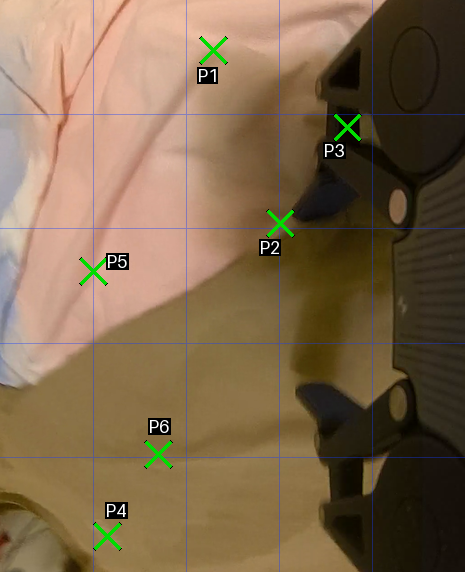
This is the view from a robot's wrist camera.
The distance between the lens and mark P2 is 15 centimetres.
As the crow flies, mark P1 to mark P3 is 9 centimetres.
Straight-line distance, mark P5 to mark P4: 35 centimetres.
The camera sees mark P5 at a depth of 20 centimetres.
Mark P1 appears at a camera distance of 13 centimetres.
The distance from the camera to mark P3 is 8 centimetres.
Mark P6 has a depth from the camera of 23 centimetres.
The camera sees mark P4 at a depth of 32 centimetres.
